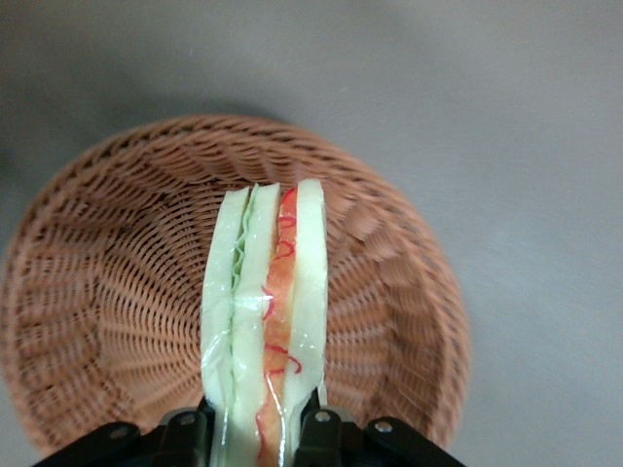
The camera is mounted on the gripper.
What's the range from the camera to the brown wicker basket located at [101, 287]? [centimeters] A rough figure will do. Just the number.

26

